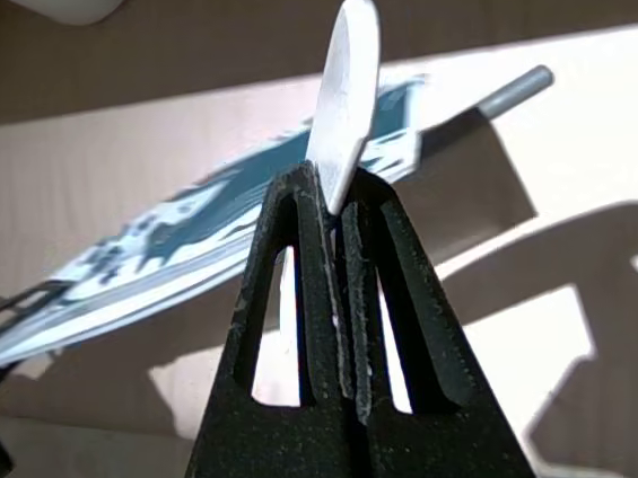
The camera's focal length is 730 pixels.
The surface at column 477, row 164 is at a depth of 363 mm.
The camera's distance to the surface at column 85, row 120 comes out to 501 mm.
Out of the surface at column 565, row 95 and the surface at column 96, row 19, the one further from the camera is the surface at column 96, row 19.
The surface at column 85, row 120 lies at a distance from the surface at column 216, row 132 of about 117 mm.
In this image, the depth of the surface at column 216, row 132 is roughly 444 mm.
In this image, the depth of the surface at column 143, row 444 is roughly 452 mm.
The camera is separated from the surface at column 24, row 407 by 510 mm.
